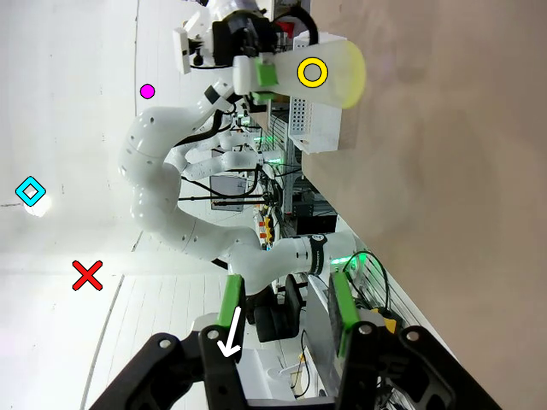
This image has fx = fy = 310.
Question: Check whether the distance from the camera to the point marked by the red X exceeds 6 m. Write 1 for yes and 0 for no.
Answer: 0

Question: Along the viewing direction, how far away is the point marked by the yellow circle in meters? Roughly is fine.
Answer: Approx. 0.4 m

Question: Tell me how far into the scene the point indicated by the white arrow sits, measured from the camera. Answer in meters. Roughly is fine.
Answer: Approx. 0.1 m

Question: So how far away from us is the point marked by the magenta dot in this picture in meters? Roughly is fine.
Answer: Approx. 4.2 m

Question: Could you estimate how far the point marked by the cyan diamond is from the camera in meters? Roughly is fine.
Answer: Approx. 4.0 m

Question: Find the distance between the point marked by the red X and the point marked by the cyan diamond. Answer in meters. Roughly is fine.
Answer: Approx. 2.1 m

